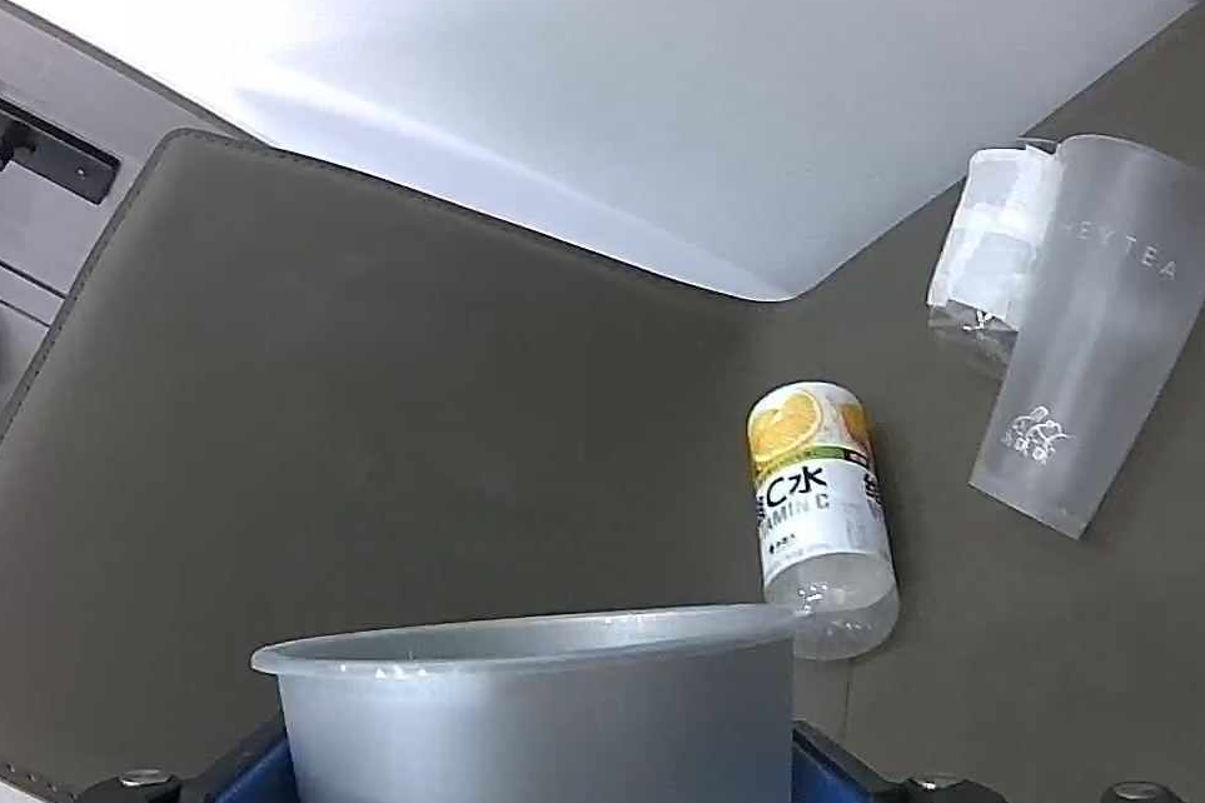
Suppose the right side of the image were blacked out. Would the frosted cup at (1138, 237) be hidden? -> yes
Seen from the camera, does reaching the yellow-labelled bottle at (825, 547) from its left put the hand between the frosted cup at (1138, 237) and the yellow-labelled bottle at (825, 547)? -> no
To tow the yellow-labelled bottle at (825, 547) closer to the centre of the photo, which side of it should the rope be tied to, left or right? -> left
